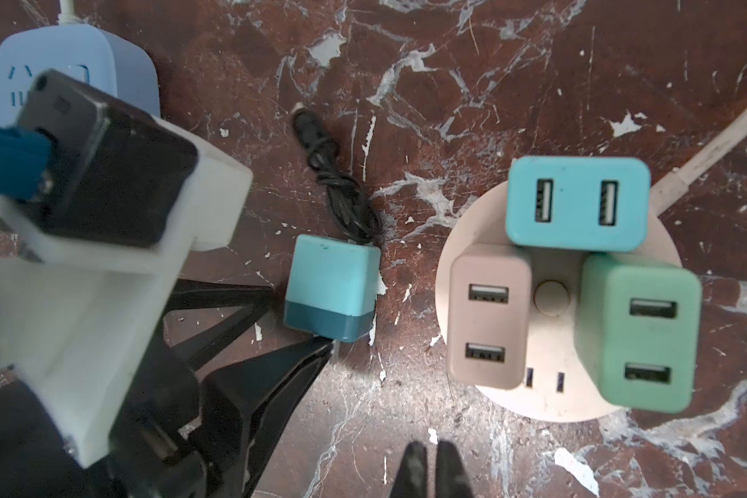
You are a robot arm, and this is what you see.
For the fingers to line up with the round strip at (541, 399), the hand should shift 5 cm to the right.
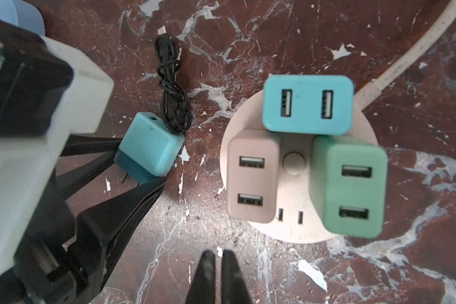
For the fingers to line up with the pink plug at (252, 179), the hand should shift 2 cm to the right.
